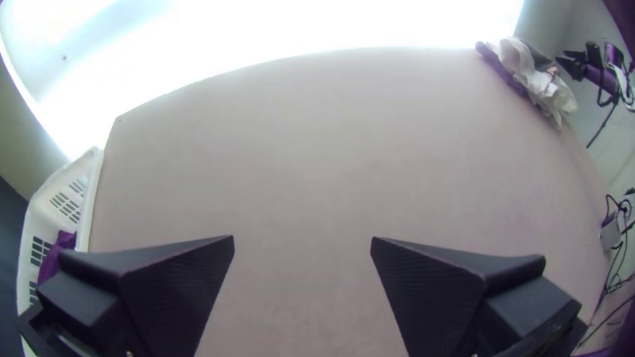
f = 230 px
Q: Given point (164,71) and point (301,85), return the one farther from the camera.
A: point (164,71)
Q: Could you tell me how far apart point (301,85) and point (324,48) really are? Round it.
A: 6 inches
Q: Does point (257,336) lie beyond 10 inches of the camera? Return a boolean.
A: false
